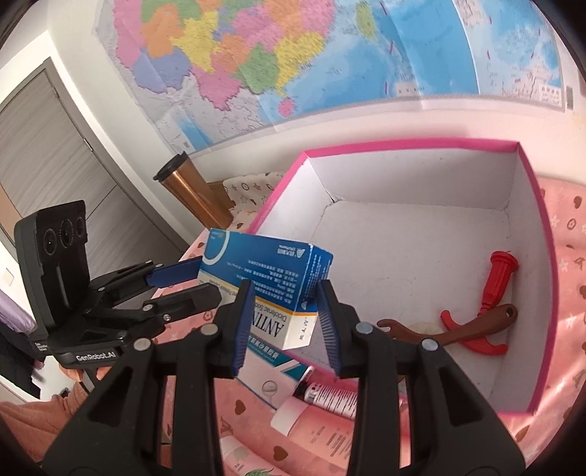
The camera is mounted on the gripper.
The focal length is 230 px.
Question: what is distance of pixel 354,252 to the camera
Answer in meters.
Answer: 0.286 meters

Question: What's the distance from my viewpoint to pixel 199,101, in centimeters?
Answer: 39.9 centimeters

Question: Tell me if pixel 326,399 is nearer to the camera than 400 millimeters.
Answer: Yes

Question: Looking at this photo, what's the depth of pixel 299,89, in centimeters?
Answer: 27.8 centimeters

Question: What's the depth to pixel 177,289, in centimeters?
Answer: 42.9 centimeters

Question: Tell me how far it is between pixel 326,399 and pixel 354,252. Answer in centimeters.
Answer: 18.5 centimeters

